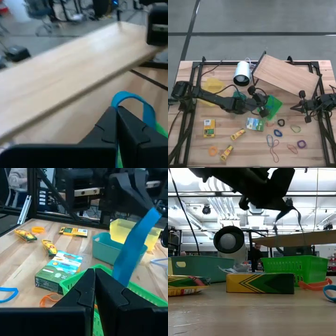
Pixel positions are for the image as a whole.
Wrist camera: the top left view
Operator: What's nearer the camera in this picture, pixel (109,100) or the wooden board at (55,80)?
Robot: Closer: the wooden board at (55,80)
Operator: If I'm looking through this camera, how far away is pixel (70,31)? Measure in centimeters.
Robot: It's about 348.8 centimeters away.
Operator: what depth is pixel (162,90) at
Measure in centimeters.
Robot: 36.7 centimeters from the camera.
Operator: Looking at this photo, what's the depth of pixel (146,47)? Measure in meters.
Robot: It's 0.263 meters away.
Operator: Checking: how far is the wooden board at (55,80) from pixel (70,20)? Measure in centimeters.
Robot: I'd say 430.3 centimeters.
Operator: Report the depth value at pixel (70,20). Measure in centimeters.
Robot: It's roughly 418.9 centimeters from the lens.
